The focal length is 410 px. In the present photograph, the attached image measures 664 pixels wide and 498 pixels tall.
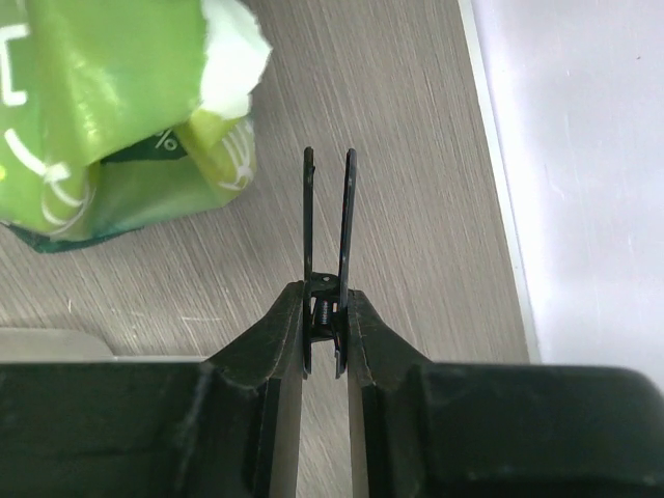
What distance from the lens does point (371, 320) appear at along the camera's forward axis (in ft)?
0.35

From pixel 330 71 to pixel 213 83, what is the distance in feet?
0.85

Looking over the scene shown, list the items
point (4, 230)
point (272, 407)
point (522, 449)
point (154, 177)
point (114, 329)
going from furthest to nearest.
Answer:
point (114, 329), point (4, 230), point (154, 177), point (272, 407), point (522, 449)

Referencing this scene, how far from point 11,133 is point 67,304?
0.18m

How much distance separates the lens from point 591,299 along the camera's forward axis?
421 mm

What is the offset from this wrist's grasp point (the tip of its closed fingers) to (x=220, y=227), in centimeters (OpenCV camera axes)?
(-7.8, -3.3, 14.1)

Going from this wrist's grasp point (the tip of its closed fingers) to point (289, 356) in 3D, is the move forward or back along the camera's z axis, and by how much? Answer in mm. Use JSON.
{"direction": "back", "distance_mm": 66}

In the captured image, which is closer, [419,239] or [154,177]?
[154,177]

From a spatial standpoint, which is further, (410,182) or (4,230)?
(410,182)

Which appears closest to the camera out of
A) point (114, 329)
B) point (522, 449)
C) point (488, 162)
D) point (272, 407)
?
point (522, 449)

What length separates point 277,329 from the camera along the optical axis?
10.0 centimetres

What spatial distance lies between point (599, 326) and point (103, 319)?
46.1 centimetres

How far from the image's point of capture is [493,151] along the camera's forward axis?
42.0 centimetres

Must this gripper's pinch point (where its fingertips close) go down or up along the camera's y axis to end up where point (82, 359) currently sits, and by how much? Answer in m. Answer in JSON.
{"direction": "down", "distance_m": 0.049}

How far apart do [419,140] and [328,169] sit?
3.87 inches

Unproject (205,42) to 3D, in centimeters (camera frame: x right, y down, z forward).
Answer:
(-2.6, -4.3, 8.3)

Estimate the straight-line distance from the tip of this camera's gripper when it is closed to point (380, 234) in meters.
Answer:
0.21

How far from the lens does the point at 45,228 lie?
110 mm

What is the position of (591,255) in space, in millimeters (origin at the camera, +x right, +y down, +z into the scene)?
(259, 7, 403)

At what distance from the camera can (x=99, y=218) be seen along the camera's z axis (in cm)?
12.3

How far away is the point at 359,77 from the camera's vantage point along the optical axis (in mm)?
332

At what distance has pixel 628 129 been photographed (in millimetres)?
334

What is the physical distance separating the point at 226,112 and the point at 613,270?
42.5cm

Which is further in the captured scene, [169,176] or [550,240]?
[550,240]

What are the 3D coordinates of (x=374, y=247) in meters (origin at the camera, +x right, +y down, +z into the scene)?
(0.035, -0.001, 0.355)

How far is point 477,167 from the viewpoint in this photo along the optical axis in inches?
16.02
